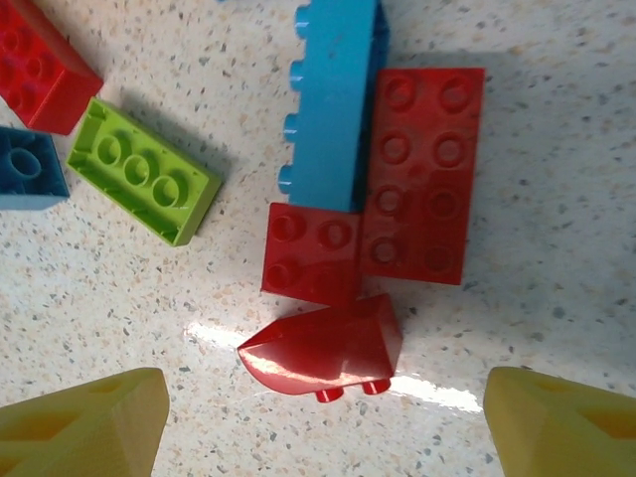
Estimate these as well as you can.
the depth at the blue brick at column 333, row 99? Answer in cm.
11.1 centimetres
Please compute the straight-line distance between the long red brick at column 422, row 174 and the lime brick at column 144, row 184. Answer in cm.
10.7 centimetres
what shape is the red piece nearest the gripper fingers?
tapered, pointed at one end
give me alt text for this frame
Toy building bricks scattered on a speckled surface, seen between two yellowish gripper fingers.
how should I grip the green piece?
pinch it across its long sides
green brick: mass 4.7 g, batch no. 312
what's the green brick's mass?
4.7 g
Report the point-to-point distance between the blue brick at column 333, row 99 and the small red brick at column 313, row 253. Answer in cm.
4.8 centimetres
